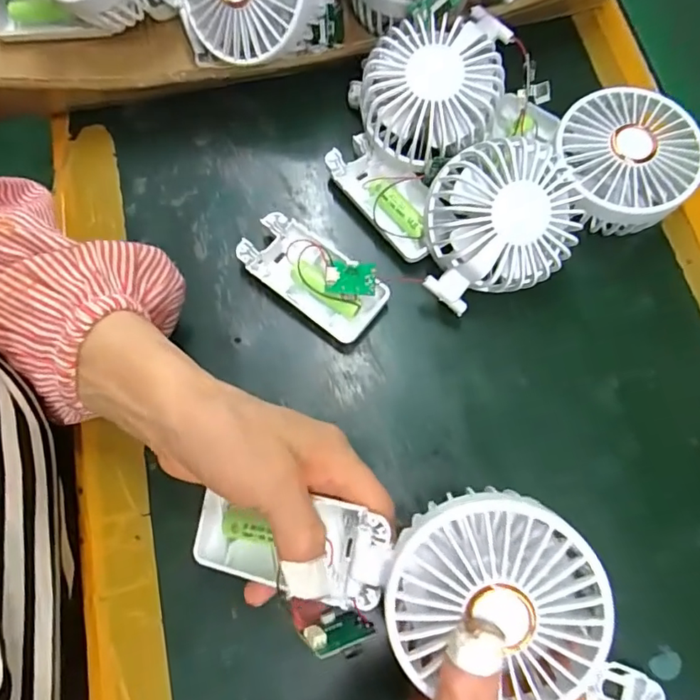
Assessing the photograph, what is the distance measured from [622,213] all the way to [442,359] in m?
0.14

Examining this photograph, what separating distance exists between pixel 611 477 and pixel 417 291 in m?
0.16

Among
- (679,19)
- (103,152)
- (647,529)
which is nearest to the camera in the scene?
(647,529)

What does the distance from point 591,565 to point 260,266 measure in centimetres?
24.0

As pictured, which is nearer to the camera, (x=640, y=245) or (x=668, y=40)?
(x=640, y=245)

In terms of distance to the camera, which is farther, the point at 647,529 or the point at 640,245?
the point at 640,245

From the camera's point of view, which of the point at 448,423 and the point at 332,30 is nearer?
the point at 448,423

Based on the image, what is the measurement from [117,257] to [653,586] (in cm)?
32.8

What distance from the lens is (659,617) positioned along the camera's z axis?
0.918 ft

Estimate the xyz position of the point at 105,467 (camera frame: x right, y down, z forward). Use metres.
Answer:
(-0.137, 0.066, 0.295)

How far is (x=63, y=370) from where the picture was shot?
0.792 ft

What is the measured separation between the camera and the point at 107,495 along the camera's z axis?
29.2 centimetres

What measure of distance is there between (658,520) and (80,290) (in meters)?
0.32

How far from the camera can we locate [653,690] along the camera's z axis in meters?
0.26

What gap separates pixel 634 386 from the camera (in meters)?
0.32

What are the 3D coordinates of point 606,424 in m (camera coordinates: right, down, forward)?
(0.151, 0.044, 0.310)

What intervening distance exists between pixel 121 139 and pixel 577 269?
0.32 meters

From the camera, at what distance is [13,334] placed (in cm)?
24.1

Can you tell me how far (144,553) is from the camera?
0.937ft

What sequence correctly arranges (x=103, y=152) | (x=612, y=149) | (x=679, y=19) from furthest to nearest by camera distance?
(x=679, y=19)
(x=103, y=152)
(x=612, y=149)

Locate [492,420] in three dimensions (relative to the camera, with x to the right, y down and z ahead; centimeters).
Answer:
(8.4, 4.2, 31.0)

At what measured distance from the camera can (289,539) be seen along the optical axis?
204 millimetres

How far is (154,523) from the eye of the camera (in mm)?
291
